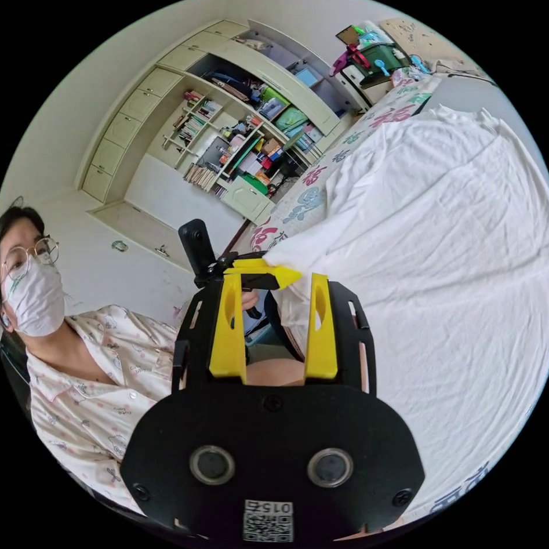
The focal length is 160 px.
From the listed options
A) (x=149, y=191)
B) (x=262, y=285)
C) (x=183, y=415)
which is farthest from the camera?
(x=149, y=191)

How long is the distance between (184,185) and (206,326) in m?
4.11

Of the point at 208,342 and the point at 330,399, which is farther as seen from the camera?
the point at 208,342

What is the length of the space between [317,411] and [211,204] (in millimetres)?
4035

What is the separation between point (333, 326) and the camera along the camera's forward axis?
77 millimetres

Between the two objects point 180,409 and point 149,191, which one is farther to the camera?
point 149,191

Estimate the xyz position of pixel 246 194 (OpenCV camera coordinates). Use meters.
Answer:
(-0.563, -1.618, 3.092)

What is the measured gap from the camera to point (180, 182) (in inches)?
118.59

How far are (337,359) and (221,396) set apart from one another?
4.9cm

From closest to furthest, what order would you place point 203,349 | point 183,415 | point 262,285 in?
point 183,415 → point 203,349 → point 262,285

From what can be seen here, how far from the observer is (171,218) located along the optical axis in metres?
3.34

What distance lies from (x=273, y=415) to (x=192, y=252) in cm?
23.4

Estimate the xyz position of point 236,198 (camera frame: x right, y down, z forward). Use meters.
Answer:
(-0.765, -1.543, 3.103)

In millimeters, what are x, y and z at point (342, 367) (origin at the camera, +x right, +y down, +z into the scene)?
(29, 39, 60)

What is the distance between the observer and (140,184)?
2757mm

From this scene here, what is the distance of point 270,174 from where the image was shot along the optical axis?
3258 millimetres

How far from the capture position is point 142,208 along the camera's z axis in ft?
9.92

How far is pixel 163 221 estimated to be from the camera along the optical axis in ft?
10.84

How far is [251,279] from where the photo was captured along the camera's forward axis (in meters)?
0.19

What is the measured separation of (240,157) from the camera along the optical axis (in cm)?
280.2

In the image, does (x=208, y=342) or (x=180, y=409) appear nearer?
(x=180, y=409)

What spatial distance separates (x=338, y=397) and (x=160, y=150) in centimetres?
460.6

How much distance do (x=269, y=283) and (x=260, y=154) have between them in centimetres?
382.4
